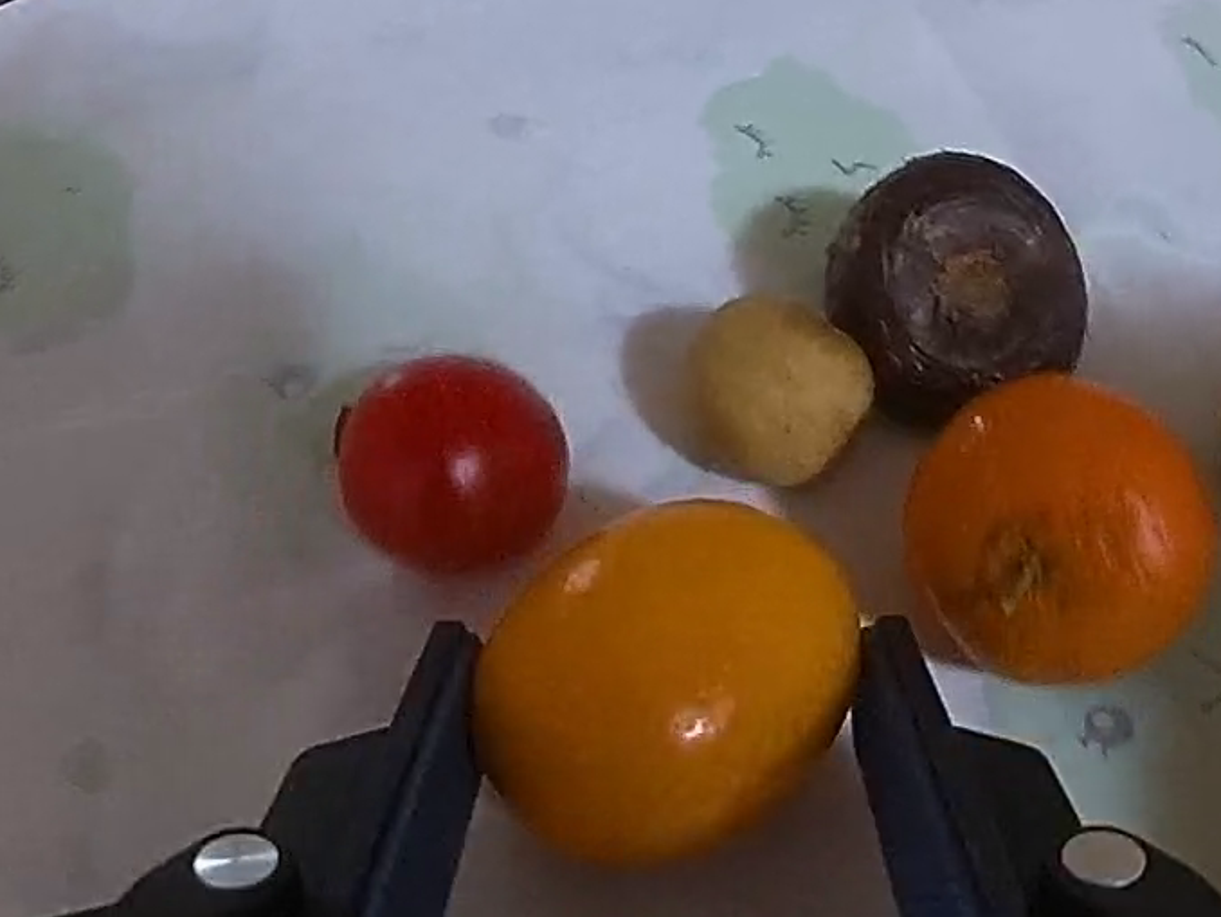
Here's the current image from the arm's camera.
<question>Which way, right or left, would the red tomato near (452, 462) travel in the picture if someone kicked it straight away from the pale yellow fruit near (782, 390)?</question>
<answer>left</answer>
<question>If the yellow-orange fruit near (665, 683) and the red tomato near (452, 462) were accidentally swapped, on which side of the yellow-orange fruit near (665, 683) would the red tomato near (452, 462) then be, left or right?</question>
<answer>right</answer>
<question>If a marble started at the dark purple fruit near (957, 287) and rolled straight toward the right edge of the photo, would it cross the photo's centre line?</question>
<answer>no</answer>
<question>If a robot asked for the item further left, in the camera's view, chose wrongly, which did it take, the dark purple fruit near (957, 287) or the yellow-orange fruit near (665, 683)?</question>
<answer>the dark purple fruit</answer>
